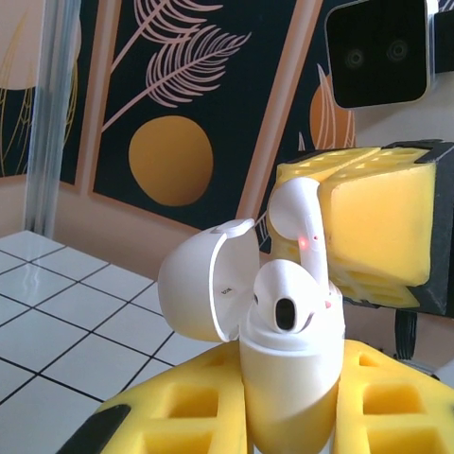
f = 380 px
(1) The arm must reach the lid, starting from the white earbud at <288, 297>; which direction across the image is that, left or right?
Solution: left
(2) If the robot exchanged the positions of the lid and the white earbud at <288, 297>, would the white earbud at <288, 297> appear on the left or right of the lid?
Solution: left
